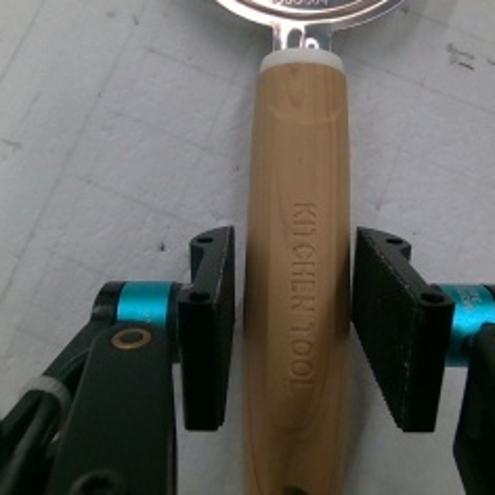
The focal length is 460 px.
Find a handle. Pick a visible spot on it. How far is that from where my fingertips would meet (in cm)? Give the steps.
Where the fingertips would meet: at (290, 273), depth ≈ 11.4 cm
Handle: at (296, 252), depth ≈ 9.7 cm
Forward = object depth - fingertip depth = 9.7 - 11.4 = -1.7 cm
Right of the fingertips ≈ 0.0 cm
Down from the fingertips ≈ -0.5 cm
Distance = √(forward² + right² + down²) = √((-1.7)² + 0.0² + (-0.5)²) = 1.8 cm
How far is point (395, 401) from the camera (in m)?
0.08
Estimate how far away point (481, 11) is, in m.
0.13
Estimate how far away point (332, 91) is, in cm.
10.2
